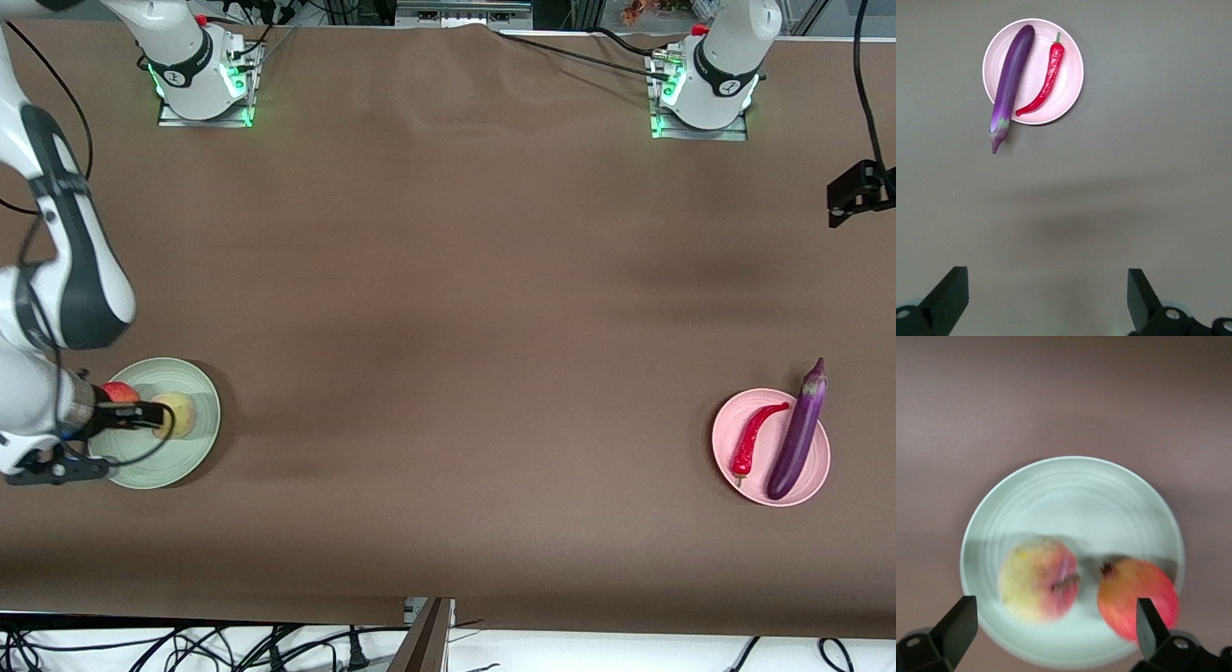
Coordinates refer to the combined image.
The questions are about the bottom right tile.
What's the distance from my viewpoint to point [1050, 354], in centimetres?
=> 27.2 centimetres
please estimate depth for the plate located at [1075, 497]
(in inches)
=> 11.4 inches
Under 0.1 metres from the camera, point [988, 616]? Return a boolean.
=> false
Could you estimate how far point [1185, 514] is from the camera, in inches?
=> 11.6 inches
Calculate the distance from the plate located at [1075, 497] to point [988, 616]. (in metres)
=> 0.159 metres
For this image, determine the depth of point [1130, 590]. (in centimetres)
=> 24.9 centimetres
